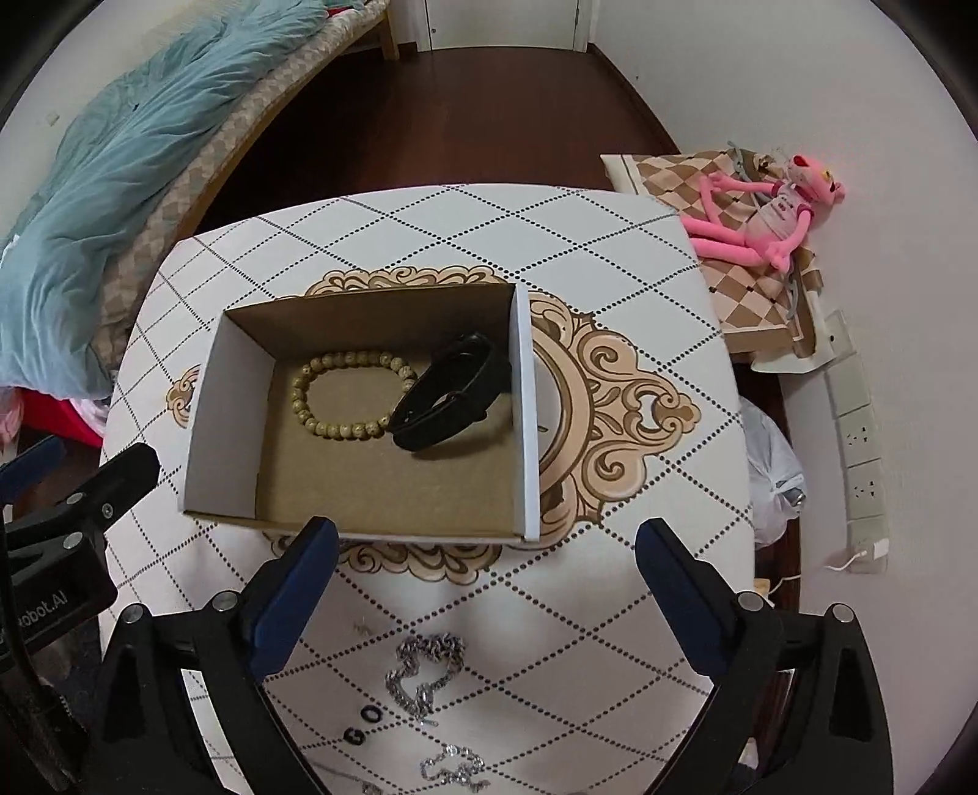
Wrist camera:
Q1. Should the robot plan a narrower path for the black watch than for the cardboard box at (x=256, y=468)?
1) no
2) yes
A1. 2)

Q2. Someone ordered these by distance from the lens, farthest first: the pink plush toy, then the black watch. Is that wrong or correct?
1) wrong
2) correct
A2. 2)

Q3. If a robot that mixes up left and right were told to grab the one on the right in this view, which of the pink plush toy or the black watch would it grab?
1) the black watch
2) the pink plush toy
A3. 1)

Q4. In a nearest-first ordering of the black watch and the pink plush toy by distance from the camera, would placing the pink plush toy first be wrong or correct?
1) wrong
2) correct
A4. 1)

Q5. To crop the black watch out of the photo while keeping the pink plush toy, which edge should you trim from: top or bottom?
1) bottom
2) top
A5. 1)

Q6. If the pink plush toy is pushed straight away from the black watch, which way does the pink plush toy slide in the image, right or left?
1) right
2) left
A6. 1)

